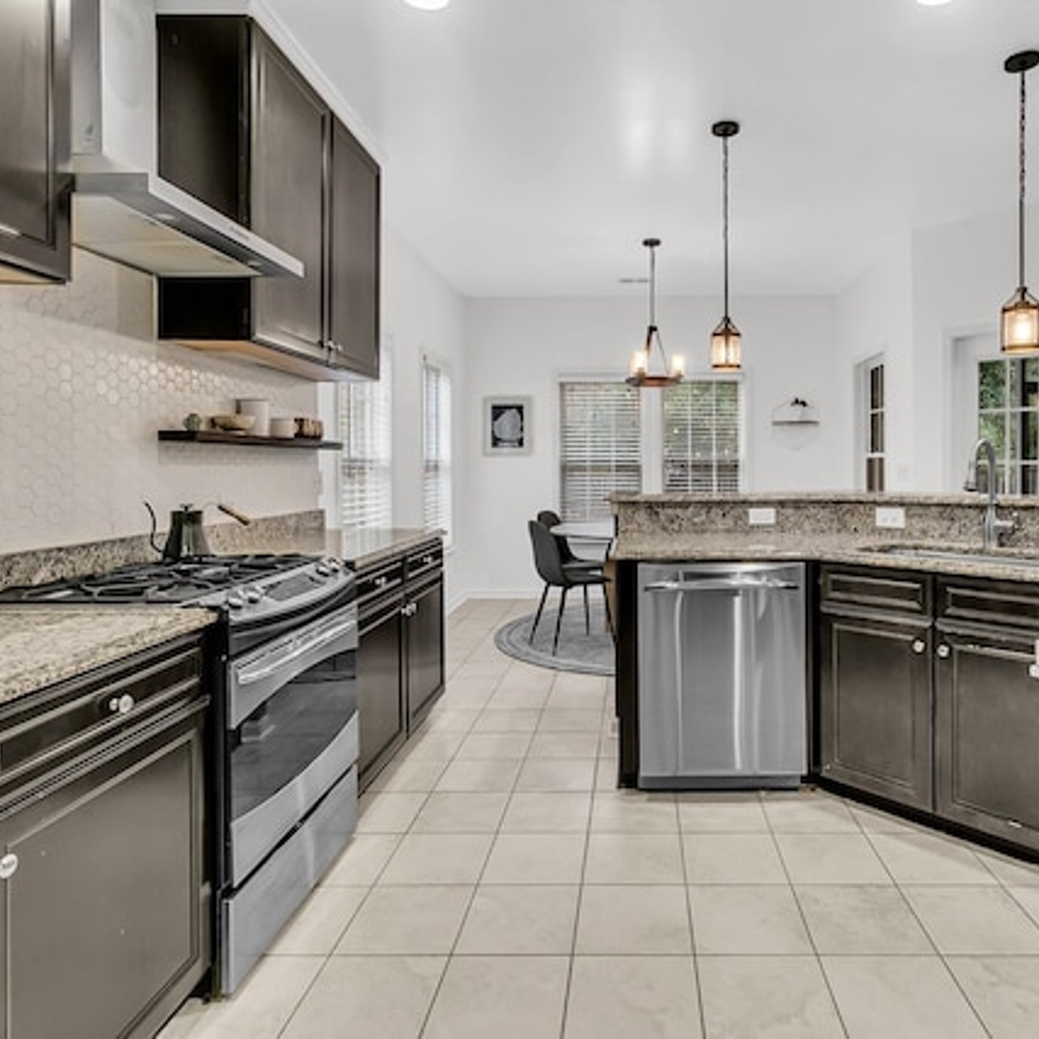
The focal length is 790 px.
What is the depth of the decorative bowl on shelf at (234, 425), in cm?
288.0
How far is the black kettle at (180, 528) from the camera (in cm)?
249.9
